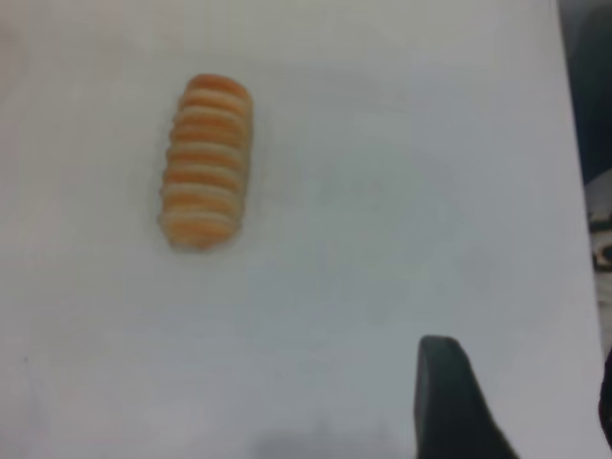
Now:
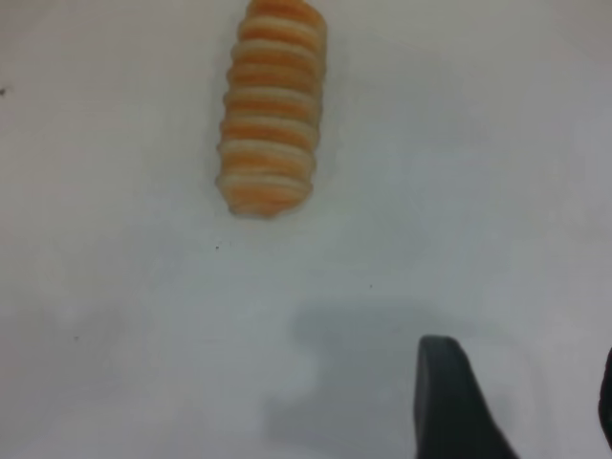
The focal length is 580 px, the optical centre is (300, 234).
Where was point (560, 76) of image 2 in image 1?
[442, 141]
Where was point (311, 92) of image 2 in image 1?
[239, 147]
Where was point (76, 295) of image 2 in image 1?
[29, 319]
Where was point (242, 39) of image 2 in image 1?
[181, 108]
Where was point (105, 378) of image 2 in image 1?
[52, 393]
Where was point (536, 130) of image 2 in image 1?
[425, 183]
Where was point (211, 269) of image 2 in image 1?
[152, 296]
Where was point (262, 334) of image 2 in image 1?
[197, 351]
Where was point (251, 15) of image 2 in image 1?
[189, 90]
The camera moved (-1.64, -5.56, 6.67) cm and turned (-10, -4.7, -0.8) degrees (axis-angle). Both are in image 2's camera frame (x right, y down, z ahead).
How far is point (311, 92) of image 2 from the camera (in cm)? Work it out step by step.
In image 1: (239, 147)
Lens distortion: small
Corrected for the turn = (239, 147) rotated by (10, 4.7, 0.8) degrees = (287, 40)
Parallax in y = 40 - 92 = -52 px
Pixels from centre = 40 - 234 = -194 px
Depth = (focal length · move down - pixels from centre · move ahead) / parallax = (580 · (-5.56) - (-194) · 6.67) / (-52) = (-3224.8 - (-1293.98)) / (-52) = -1930.82 / (-52) = 37.1 cm
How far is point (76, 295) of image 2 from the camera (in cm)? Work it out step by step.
In image 1: (29, 319)
Lens distortion: small
Corrected for the turn = (29, 319) rotated by (10, 4.7, 0.8) degrees = (87, 213)
Parallax in y = 213 - 295 = -82 px
Pixels from centre = 213 - 234 = -21 px
Depth = (focal length · move down - pixels from centre · move ahead) / parallax = (580 · (-5.56) - (-21) · 6.67) / (-82) = (-3224.8 - (-140.07)) / (-82) = -3084.73 / (-82) = 37.6 cm
